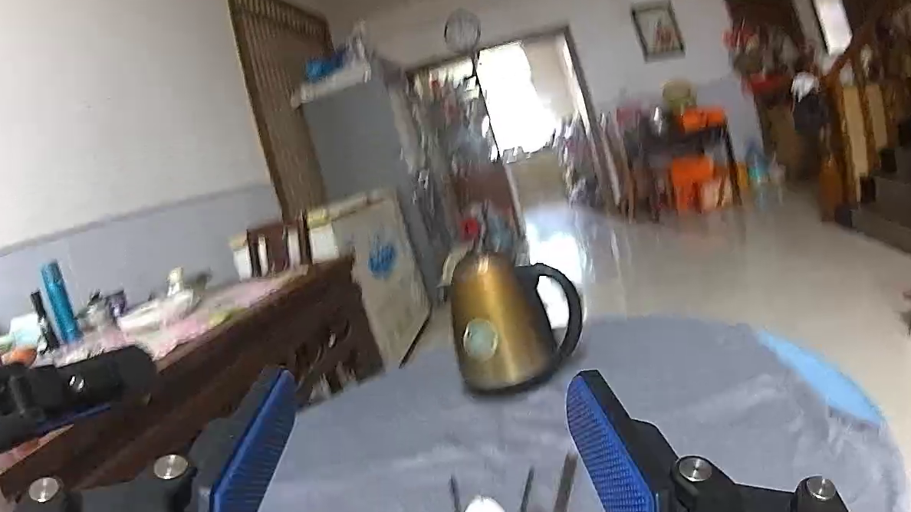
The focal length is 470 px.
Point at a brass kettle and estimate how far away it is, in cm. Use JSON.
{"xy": [508, 348], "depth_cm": 65.9}
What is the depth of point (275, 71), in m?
2.909
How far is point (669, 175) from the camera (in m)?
3.780
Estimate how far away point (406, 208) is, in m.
3.076
